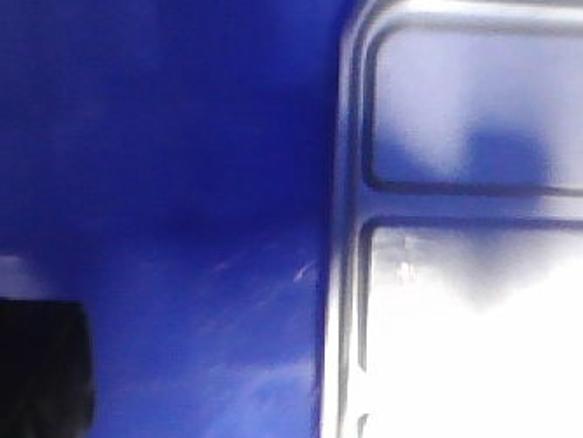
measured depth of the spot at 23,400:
3.7 in
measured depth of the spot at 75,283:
7.1 in
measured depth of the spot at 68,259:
7.1 in
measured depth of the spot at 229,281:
7.0 in
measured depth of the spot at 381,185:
6.7 in
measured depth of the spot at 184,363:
7.0 in
